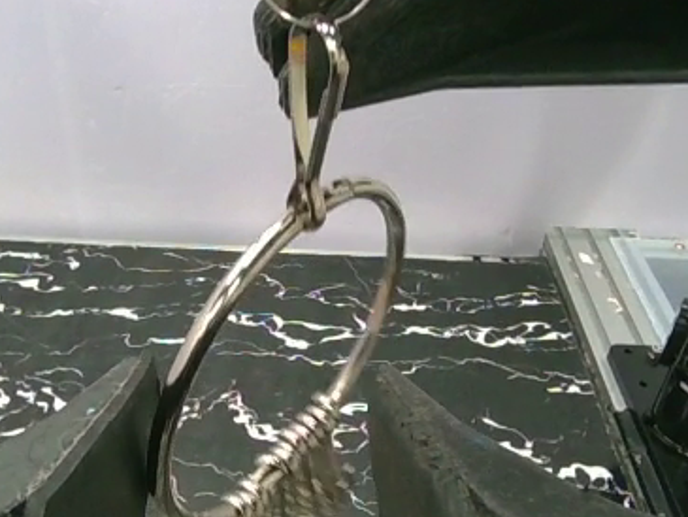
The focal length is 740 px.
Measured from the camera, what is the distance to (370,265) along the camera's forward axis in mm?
748

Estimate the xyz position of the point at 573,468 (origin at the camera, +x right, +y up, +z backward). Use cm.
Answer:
(16.6, -15.2, -54.7)

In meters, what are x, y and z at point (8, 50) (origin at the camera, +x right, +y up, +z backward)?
(-0.322, 0.201, -0.687)

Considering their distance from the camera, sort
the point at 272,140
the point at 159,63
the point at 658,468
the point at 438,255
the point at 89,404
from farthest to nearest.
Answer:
the point at 438,255
the point at 272,140
the point at 159,63
the point at 658,468
the point at 89,404

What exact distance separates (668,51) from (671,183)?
706 millimetres

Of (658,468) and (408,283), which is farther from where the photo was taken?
(408,283)

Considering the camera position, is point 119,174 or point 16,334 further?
point 119,174

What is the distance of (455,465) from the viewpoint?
9.2 cm

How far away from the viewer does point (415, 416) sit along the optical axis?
0.366 feet

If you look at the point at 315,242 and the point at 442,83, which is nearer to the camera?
the point at 442,83

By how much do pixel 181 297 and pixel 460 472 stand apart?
0.62 meters

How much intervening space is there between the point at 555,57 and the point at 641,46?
15mm

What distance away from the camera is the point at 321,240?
78.5 centimetres

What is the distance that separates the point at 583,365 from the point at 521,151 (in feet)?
0.76

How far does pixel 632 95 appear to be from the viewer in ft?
2.40

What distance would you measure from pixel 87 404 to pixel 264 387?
489 millimetres

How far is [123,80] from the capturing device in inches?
27.63

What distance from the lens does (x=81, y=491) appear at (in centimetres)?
8.9

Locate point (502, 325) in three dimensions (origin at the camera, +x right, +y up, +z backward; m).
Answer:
(0.141, -0.061, -0.682)

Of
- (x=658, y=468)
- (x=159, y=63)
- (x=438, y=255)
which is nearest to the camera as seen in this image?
(x=658, y=468)

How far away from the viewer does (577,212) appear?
80.4 centimetres

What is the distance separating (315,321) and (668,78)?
0.54 m

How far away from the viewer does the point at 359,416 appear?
1.885ft
